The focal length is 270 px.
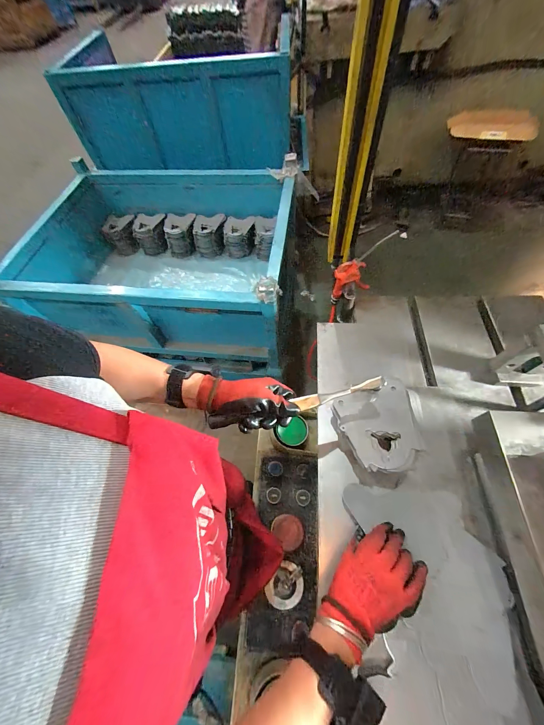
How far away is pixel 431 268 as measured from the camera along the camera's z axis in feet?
7.17

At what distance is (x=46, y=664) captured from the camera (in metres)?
0.13

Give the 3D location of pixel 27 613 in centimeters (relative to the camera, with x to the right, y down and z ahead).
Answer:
(-12.1, 12.4, 13.3)

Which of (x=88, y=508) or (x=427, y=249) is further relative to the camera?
(x=427, y=249)

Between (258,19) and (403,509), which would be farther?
(258,19)

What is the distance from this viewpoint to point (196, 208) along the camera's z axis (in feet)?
3.91

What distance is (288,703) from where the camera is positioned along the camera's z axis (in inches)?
10.58

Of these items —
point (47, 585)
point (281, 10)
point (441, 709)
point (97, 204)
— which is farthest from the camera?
point (281, 10)

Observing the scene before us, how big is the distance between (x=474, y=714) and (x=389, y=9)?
2.816 feet

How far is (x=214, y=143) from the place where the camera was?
1272mm

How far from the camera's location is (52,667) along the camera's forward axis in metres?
0.13

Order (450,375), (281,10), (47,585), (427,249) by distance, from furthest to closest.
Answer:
(427,249) → (281,10) → (450,375) → (47,585)

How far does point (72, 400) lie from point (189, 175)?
1.20m

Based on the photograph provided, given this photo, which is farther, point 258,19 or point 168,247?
point 258,19

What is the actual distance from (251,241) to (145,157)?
0.74 meters

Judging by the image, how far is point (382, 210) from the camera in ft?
7.17

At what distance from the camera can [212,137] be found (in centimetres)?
123.9

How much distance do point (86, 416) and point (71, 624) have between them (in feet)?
0.38

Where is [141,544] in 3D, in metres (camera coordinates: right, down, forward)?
(-0.086, 0.121, 0.179)

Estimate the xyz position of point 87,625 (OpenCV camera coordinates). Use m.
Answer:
(-0.098, 0.140, 0.143)

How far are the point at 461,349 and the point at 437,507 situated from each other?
34.0 cm

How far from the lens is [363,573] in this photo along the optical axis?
0.34 metres

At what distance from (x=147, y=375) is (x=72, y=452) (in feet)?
0.67
